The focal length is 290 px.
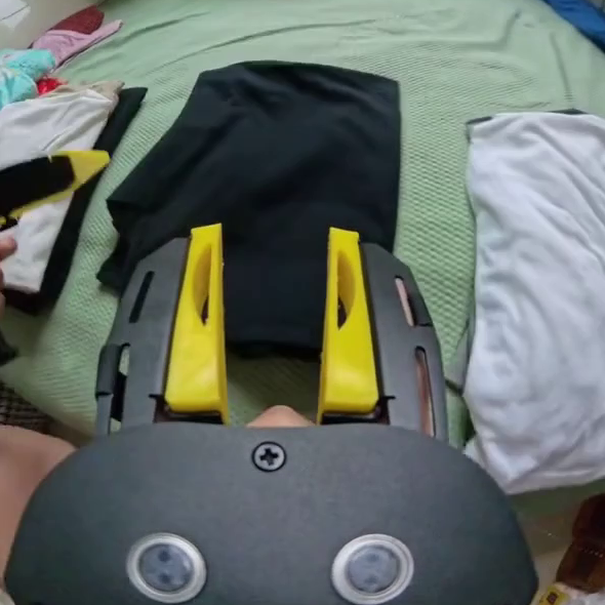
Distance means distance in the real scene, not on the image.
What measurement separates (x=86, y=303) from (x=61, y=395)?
130mm

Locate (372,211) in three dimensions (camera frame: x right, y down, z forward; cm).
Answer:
(6.9, -8.6, 26.5)

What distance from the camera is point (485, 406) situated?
196 mm

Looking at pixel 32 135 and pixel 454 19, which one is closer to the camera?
pixel 32 135

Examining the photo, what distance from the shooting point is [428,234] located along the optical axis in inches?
10.47

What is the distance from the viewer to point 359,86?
0.31 metres

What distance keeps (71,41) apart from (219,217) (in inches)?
41.50

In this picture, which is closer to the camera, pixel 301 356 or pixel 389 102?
pixel 301 356

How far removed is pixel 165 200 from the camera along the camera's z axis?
29.6 cm

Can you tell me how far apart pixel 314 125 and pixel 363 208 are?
128mm

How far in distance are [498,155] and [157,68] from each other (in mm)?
613

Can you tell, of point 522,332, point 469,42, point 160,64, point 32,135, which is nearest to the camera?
point 522,332

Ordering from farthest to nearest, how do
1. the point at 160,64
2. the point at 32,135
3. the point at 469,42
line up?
1. the point at 160,64
2. the point at 469,42
3. the point at 32,135

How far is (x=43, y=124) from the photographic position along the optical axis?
10.19 inches

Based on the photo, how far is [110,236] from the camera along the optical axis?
1.003 ft

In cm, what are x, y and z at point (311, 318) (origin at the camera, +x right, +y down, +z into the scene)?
(0.8, 1.4, 25.1)

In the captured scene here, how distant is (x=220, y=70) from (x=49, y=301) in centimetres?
42.1

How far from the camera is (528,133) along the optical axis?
0.21m

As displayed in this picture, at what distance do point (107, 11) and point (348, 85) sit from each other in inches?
50.14

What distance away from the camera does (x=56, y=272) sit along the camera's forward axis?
295 millimetres

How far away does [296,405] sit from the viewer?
9.76 inches

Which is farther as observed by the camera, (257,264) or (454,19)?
(454,19)

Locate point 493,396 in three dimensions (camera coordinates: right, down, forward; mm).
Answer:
(146, 79, 194)
